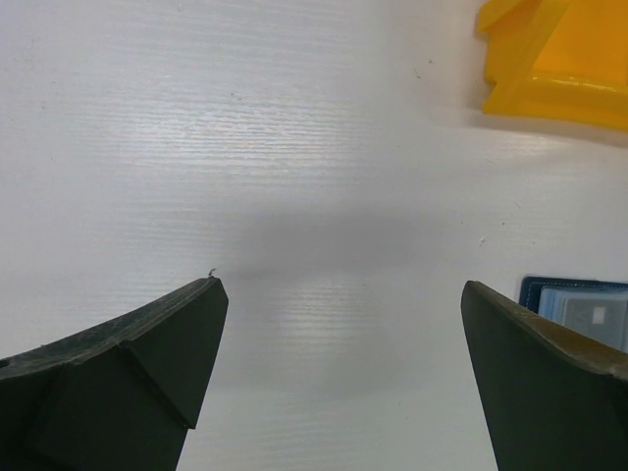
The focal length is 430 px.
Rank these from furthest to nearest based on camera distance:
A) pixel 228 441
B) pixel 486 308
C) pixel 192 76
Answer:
pixel 228 441, pixel 192 76, pixel 486 308

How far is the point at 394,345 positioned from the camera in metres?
0.259

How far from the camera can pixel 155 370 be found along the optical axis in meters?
0.103

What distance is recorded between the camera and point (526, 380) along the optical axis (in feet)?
0.285

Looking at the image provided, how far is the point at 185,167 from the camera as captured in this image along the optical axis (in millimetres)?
237

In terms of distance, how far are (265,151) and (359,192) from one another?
0.058 m

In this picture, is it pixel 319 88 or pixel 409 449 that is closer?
pixel 319 88

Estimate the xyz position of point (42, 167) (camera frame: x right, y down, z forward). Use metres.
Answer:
(-0.138, -0.035, 0.231)

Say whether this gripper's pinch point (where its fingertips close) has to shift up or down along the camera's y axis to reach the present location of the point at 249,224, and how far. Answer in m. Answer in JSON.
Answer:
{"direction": "up", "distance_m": 0.025}

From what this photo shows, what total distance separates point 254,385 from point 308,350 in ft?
0.122

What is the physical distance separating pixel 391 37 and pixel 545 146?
0.117m

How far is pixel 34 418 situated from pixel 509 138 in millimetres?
261

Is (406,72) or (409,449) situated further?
(409,449)

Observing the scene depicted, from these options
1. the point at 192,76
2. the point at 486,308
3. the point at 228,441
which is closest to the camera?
the point at 486,308

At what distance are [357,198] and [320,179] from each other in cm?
2.4

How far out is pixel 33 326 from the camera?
0.239m

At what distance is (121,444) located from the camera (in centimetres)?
9.0

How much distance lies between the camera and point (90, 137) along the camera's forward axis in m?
0.231

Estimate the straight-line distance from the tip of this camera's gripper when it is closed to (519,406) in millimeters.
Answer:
71

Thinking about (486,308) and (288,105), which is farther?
(288,105)

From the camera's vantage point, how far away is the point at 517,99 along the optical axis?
0.715ft

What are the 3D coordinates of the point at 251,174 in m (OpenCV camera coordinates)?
(-0.034, -0.034, 0.240)

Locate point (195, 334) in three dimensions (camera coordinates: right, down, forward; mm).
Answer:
(-34, 29, 126)

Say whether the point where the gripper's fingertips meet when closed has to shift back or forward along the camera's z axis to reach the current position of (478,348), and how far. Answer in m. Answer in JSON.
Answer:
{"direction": "back", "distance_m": 0.026}

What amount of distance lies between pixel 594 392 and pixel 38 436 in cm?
8.5

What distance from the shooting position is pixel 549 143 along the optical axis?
25.5 centimetres

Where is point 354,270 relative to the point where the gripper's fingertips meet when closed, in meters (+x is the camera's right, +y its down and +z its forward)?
(0.015, 0.002, 0.103)
